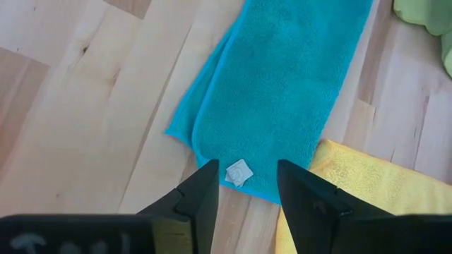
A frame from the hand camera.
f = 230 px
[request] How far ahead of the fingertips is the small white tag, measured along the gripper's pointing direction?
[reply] 107 millimeters
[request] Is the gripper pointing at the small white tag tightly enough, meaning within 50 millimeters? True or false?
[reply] false
